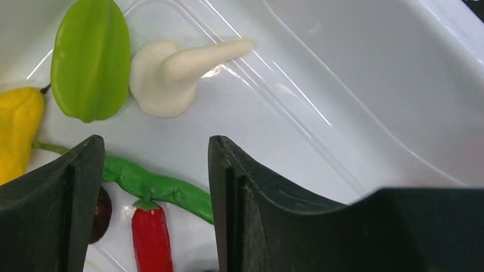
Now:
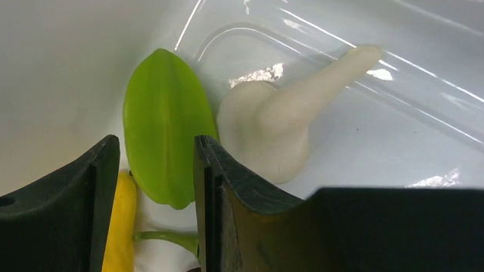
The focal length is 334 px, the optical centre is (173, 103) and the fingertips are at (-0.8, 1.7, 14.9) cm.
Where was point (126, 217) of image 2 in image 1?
[32, 124]
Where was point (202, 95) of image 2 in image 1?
[127, 38]
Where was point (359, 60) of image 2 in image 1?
[239, 47]
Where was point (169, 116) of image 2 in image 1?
[101, 44]
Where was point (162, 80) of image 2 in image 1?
[102, 15]
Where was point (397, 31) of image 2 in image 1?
[267, 34]
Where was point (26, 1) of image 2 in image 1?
out of view
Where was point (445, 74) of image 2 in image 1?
[285, 72]
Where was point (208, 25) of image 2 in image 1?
out of view
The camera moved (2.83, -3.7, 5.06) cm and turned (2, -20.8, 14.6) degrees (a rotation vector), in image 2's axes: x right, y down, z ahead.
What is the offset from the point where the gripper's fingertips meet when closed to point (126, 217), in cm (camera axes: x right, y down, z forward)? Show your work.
Same point in image 1: (32, 124)
Lens distortion: small
Corrected for the turn = (32, 124) rotated by (-2, 20.8, -14.6) degrees = (170, 151)
Disparity in y = 151 − 217 = -66 px
Pixels from centre = 151 − 103 = 48 px
Depth = (focal length × move down − pixels from centre × move ahead) ÷ disparity = (334 × (-3.7) − 48 × 5.06) ÷ (-66) = (-1235.8 − 242.88) ÷ (-66) = -1478.68 ÷ (-66) = 22.4 cm
Right of the camera = (x − centre x) × depth ÷ focal length = (126 − 173) × 22.4 ÷ 334 = -3.2 cm
Down from the camera = (y − centre y) × depth ÷ focal length = (217 − 103) × 22.4 ÷ 334 = 7.6 cm
From the fingertips = (right, down, depth) − fingertips = (-3.2, 7.6, 22.4) − (-0.8, 1.7, 14.9) = (-2.4, 5.9, 7.5) cm
Between the fingers? no
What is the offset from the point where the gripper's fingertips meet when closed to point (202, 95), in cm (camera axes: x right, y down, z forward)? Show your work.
Same point in image 1: (127, 38)
Lens distortion: small
Corrected for the turn = (127, 38) rotated by (-2, 20.8, -14.6) degrees = (235, 48)
Disparity in y = 48 − 95 = -47 px
Pixels from centre = 48 − 103 = -55 px
Depth = (focal length × move down − pixels from centre × move ahead) ÷ disparity = (334 × (-3.7) − (-55) × 5.06) ÷ (-47) = (-1235.8 − (-278.3)) ÷ (-47) = -957.5 ÷ (-47) = 20.4 cm
Right of the camera = (x − centre x) × depth ÷ focal length = (202 − 173) × 20.4 ÷ 334 = 1.8 cm
Down from the camera = (y − centre y) × depth ÷ focal length = (95 − 103) × 20.4 ÷ 334 = -0.5 cm
From the fingertips = (right, down, depth) − fingertips = (1.8, -0.5, 20.4) − (-0.8, 1.7, 14.9) = (2.6, -2.2, 5.5) cm
Between the fingers? no
